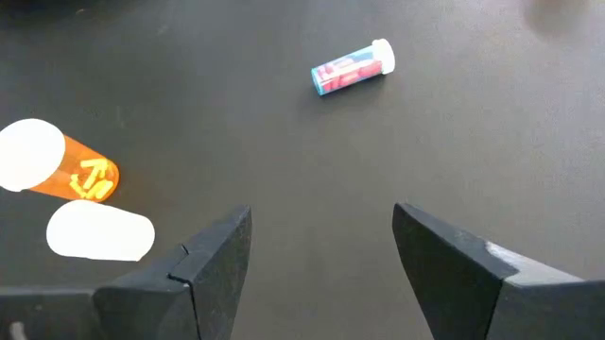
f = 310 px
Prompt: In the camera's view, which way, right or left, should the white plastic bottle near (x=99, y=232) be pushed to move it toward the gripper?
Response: Right

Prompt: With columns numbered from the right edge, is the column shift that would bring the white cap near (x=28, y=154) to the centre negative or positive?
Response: Negative

